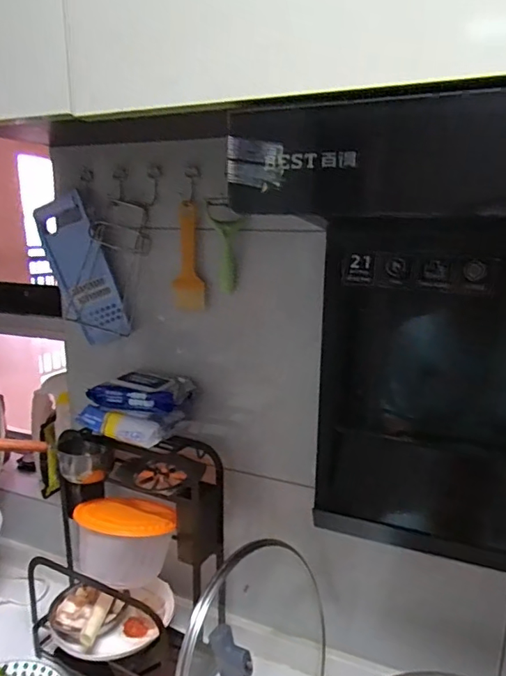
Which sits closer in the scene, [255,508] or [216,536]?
[216,536]

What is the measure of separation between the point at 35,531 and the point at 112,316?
1.969 feet

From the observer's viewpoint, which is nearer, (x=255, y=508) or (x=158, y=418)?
(x=158, y=418)

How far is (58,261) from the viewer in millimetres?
924

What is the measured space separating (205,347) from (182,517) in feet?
0.912

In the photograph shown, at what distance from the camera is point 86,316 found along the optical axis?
2.974 feet

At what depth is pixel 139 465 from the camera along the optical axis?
2.912 feet

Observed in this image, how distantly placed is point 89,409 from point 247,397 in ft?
0.883

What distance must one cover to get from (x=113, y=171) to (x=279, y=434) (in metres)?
0.541

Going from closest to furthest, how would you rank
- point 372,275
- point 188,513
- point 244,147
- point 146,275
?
point 244,147 < point 372,275 < point 188,513 < point 146,275

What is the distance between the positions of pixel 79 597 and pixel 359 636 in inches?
21.96

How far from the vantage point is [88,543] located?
2.658 ft

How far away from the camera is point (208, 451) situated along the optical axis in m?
0.853

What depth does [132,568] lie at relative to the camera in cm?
82.2

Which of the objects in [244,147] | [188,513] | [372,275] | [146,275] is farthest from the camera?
[146,275]

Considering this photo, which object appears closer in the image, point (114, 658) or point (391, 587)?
point (114, 658)

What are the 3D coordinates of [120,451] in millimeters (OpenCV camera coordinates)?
(-224, 190, 860)

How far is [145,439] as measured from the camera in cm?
78.7

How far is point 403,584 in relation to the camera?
1.040 metres

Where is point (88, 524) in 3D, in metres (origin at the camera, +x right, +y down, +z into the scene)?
(-0.261, 0.295, 0.806)

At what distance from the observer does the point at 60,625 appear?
2.741ft

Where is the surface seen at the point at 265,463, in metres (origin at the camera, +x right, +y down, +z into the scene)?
(0.024, 0.230, 0.932)

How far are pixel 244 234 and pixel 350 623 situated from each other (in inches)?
31.91
